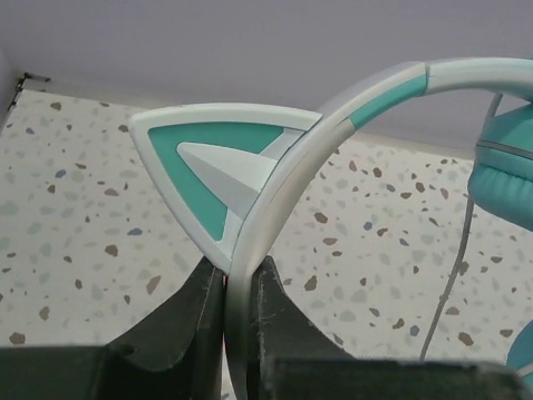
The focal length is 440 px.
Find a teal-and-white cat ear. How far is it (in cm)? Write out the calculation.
Location: (210, 156)
Endpoints: (141, 113), (262, 186)
Size in the image = sqrt((262 - 141)^2 + (186 - 113)^2) = 141 px
True size ≈ 3.7 cm
Depth = focal length * true size / size in the image = 440 * 3.7 / 141 = 11.5 cm
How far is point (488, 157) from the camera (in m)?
0.138
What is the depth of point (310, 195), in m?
0.658
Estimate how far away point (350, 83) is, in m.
0.650
